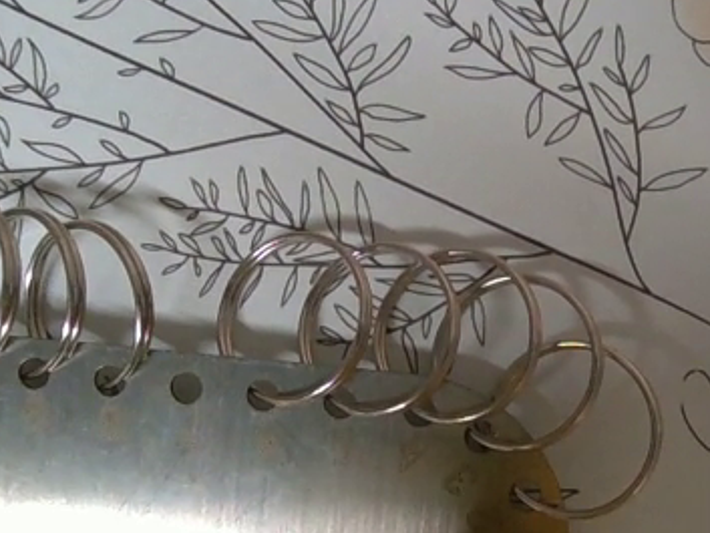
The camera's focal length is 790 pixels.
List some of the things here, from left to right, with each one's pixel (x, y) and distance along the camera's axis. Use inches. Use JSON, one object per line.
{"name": "silver metal ring", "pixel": [141, 294], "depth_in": 3.9}
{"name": "silver metal ring", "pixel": [248, 274], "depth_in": 4.2}
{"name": "silver metal ring", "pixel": [443, 359], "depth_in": 4.2}
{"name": "silver metal ring", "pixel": [509, 387], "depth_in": 4.2}

